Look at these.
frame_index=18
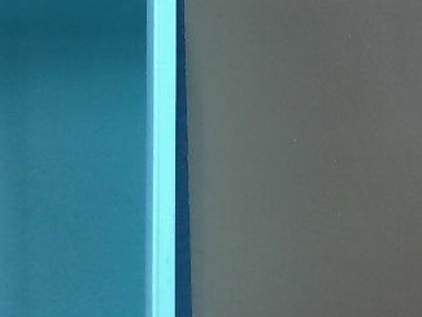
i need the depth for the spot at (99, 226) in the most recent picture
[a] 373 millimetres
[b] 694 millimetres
a
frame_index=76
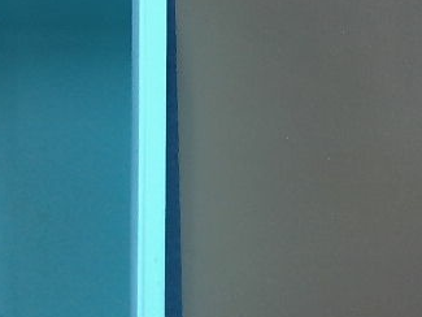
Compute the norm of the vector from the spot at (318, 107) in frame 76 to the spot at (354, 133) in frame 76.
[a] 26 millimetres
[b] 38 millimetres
a
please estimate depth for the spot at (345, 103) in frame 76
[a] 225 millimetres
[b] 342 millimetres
b
